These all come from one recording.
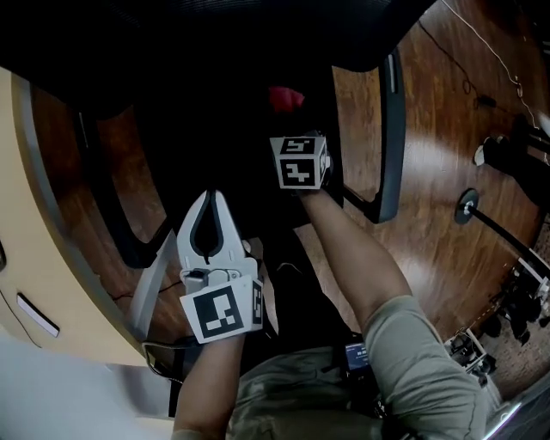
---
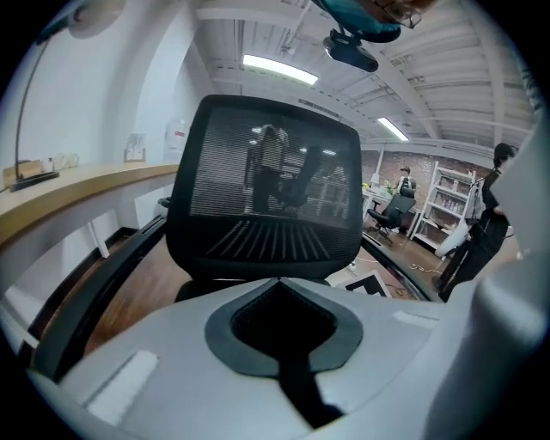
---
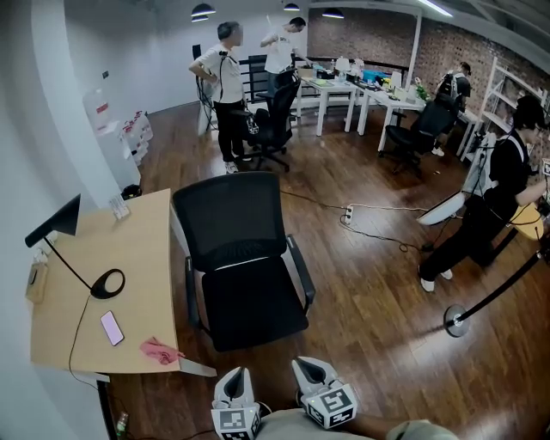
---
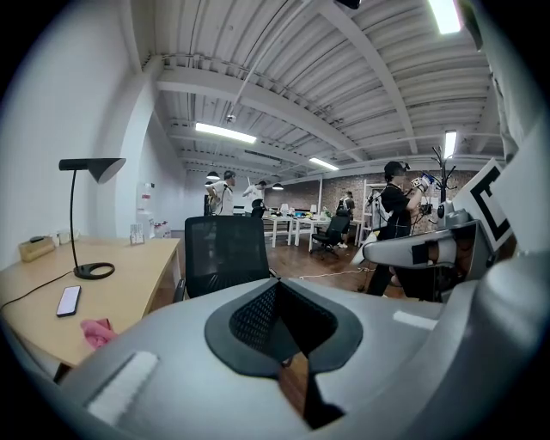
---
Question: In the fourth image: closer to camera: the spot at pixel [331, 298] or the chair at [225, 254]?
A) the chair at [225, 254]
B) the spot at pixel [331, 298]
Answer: B

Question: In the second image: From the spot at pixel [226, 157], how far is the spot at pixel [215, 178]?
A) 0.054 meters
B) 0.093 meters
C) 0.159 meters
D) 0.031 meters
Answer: A

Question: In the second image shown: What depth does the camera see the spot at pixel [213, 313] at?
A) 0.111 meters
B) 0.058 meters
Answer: B

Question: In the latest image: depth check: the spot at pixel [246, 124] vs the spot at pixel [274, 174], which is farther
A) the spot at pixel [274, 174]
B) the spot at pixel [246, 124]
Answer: A

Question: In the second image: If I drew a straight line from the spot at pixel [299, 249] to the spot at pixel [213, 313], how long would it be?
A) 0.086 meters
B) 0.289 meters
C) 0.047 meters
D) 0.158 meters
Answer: B

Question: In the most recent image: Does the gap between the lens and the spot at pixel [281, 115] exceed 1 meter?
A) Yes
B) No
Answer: A

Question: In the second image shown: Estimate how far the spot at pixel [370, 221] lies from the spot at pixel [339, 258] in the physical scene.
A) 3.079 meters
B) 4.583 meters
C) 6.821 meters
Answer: A

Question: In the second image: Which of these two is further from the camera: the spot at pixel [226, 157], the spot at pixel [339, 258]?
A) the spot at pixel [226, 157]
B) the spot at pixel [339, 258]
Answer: B

